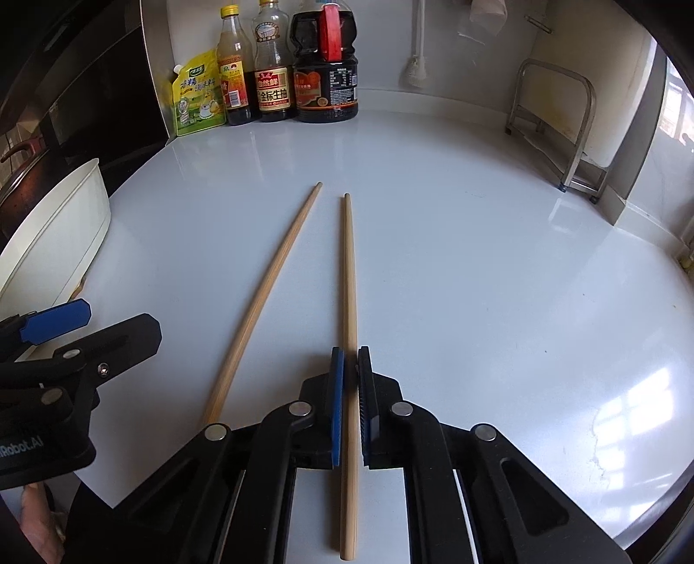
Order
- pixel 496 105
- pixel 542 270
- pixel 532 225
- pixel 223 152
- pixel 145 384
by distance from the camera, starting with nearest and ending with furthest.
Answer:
pixel 145 384 < pixel 542 270 < pixel 532 225 < pixel 223 152 < pixel 496 105

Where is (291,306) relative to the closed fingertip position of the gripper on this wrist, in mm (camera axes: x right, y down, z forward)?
(-34, -31, 22)

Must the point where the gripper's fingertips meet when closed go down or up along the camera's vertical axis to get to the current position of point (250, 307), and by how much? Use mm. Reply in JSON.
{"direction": "up", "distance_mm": 30}

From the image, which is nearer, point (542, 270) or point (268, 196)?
point (542, 270)

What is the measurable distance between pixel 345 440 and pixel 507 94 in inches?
22.23

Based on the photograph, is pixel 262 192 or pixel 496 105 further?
pixel 496 105

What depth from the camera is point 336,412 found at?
0.08m

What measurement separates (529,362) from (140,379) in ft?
0.76

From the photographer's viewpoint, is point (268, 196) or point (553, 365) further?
point (268, 196)

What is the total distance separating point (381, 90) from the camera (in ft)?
1.21

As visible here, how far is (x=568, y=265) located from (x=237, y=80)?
0.52 m

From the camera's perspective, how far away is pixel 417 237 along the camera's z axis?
18.5 centimetres

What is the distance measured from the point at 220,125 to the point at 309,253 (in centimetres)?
44.0

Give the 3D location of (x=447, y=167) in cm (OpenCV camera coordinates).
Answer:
(10.9, -14.1, 25.5)

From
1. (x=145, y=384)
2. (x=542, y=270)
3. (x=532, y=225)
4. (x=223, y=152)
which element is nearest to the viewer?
(x=145, y=384)

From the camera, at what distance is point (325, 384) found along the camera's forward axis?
94 millimetres

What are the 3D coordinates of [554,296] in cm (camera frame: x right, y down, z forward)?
(15.0, 0.0, 15.2)

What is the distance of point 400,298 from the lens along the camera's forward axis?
153mm

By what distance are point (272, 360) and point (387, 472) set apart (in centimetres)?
7.9

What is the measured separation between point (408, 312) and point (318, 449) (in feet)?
0.32

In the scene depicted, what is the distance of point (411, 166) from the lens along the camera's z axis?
251 millimetres

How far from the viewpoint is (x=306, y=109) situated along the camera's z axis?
331mm

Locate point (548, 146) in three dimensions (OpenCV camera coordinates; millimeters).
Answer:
(331, -247, 294)

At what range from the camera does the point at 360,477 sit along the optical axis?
97 millimetres

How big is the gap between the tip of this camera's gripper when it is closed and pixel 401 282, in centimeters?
6.3

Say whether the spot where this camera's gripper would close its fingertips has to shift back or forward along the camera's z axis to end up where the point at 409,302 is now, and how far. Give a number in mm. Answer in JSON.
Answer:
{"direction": "forward", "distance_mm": 23}

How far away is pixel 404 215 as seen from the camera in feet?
0.66
